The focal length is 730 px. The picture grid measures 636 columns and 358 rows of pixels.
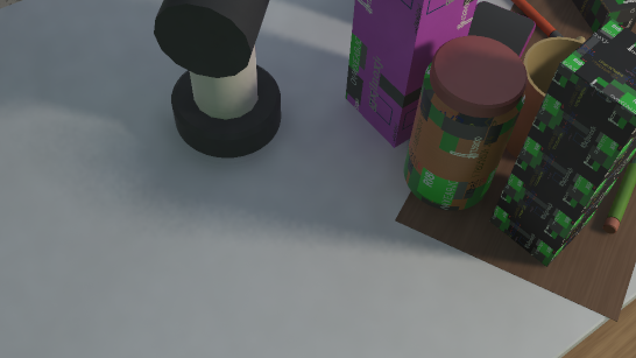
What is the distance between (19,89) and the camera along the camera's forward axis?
0.741m

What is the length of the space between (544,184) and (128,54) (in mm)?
442

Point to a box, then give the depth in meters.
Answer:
(584,138), 0.521 meters

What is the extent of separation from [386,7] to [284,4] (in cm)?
23.9

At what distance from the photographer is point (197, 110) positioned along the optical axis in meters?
0.690

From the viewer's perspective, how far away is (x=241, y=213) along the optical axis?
0.669 meters

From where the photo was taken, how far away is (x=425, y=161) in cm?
63.2

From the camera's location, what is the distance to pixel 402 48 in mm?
620

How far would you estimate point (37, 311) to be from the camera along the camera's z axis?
1.997 ft

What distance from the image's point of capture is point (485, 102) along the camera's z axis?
21.95 inches

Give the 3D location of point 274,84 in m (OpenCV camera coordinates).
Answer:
(-0.041, -0.090, 0.712)

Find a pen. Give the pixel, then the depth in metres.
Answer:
(522, 4), 0.829 metres

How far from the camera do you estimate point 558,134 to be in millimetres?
539

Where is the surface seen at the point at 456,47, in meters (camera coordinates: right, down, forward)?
(0.112, -0.106, 0.589)
